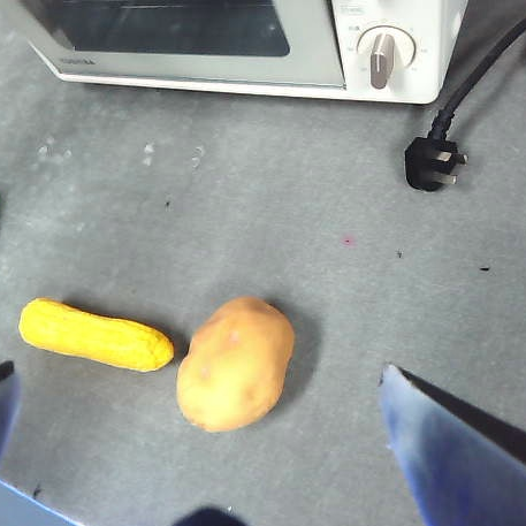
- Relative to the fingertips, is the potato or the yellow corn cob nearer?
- the potato
